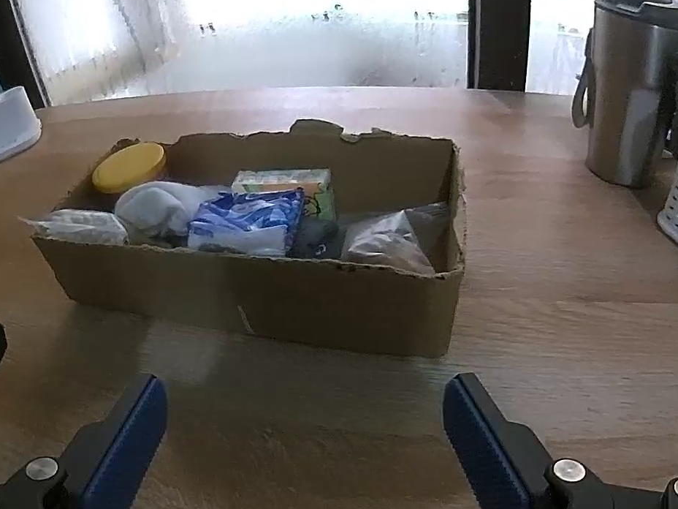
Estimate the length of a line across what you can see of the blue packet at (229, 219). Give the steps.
True size ≈ 5.6 cm
Opposite edges: (192, 218), (298, 223)
Size in pixels = √((298 - 192)² + (223 - 218)²) = 106 px
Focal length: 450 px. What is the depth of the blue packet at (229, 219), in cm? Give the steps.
Distance = focal length × true size / size in pixels = 450 × 5.6 / 106 = 23.8 cm
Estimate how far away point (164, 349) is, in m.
0.260
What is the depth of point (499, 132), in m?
0.414
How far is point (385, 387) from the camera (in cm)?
22.5
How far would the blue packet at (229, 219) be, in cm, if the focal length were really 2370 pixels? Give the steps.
Distance = focal length × true size / size in pixels = 2370 × 5.6 / 106 = 125.2 cm
